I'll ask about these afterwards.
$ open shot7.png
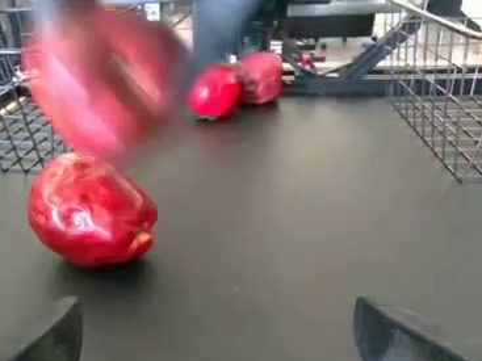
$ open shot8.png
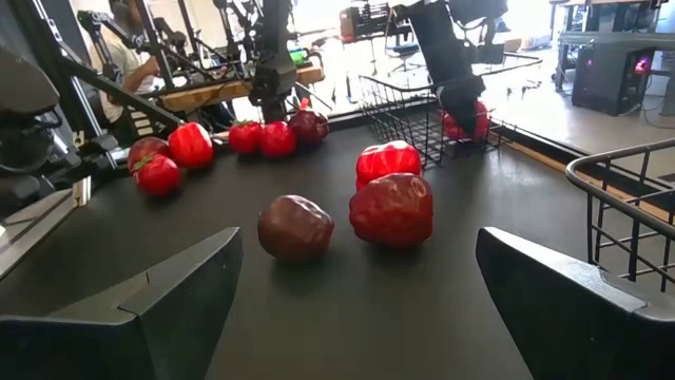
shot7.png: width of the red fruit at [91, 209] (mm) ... 87
